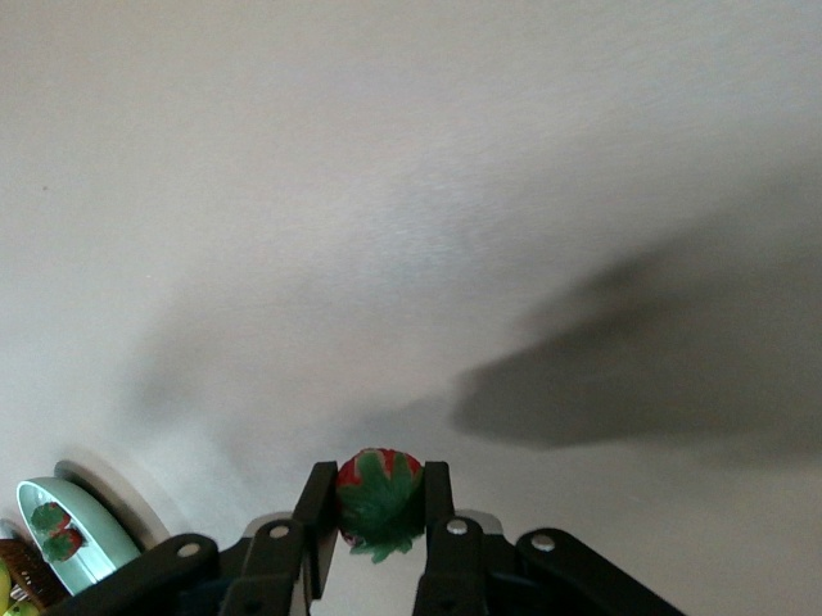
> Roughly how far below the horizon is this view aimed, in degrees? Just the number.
52
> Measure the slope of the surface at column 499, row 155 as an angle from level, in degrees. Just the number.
0
